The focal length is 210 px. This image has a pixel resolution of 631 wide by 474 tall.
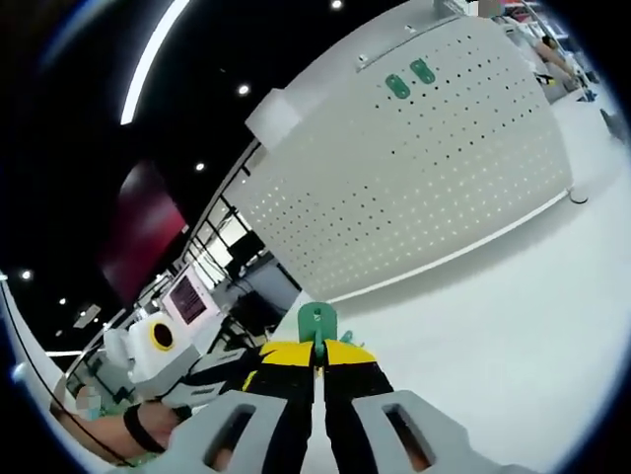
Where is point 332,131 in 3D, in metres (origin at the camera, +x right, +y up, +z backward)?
(0.024, 0.194, -0.323)

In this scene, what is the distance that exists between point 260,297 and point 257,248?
2.344 ft

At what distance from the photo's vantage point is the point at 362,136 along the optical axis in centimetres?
31.0

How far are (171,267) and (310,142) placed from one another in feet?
2.510

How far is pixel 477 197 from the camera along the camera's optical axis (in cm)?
27.7

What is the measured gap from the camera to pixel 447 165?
27.6 centimetres

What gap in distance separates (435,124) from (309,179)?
0.251 metres

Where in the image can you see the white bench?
(513,326)

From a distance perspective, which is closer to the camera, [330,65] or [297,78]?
[330,65]

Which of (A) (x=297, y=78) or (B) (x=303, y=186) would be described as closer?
(B) (x=303, y=186)

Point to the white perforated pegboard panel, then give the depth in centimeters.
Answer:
(414, 168), 30.3 centimeters

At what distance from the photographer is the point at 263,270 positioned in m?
2.342

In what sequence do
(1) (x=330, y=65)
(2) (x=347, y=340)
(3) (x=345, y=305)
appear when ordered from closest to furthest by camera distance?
(2) (x=347, y=340), (3) (x=345, y=305), (1) (x=330, y=65)

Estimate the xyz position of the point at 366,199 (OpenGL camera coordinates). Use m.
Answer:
(0.086, 0.080, -0.366)

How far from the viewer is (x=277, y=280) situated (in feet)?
7.692

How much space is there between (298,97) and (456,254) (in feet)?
9.734

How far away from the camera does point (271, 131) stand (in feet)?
8.357

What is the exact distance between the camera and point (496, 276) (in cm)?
23.3

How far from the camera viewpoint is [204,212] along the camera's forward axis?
4.796 metres
